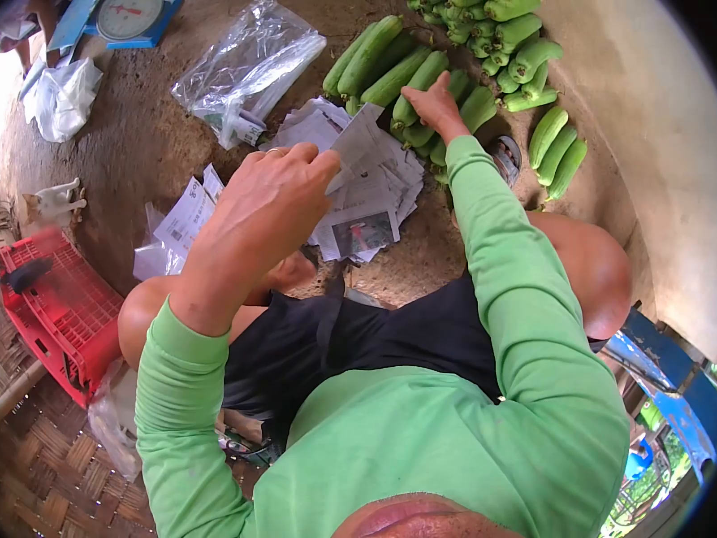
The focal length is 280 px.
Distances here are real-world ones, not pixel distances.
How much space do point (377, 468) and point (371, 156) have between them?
575mm

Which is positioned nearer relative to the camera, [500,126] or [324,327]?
[324,327]

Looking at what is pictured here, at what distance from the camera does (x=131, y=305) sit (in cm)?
23.4

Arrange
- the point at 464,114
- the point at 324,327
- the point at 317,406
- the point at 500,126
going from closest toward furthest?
the point at 317,406 < the point at 324,327 < the point at 464,114 < the point at 500,126

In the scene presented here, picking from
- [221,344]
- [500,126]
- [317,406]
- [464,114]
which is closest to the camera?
[221,344]

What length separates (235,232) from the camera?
0.180m

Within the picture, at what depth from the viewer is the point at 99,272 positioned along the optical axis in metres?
0.709

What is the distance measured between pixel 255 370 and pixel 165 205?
599 millimetres

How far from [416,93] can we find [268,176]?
37.3cm

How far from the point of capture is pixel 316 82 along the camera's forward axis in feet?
1.759

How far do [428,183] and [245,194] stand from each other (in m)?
0.541

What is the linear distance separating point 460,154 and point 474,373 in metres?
0.306

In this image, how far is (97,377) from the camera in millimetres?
527

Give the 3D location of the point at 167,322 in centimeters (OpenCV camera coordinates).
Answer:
(-15.3, 4.3, 18.0)

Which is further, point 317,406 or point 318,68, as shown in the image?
point 318,68

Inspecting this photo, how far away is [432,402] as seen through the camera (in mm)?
259

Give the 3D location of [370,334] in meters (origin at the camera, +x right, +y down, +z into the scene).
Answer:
(0.020, 0.103, 0.431)

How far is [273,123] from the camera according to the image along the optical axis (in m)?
0.570

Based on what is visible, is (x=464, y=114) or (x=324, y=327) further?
(x=464, y=114)

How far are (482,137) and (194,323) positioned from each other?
669mm

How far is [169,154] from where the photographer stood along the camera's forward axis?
1.865ft

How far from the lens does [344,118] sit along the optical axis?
54.4cm

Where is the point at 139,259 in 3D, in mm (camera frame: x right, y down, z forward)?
(-666, -34, 650)
